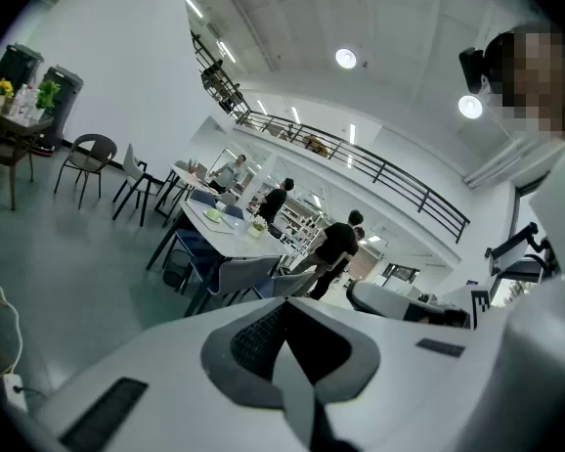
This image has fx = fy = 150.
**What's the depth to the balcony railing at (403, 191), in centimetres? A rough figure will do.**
293 centimetres

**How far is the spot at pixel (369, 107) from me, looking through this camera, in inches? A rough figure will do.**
113 inches

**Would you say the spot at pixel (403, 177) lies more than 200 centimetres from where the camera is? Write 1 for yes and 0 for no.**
1

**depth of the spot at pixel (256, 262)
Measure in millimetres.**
891 millimetres

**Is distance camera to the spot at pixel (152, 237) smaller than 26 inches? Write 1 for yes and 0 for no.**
0

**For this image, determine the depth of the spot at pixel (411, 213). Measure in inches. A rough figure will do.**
105 inches

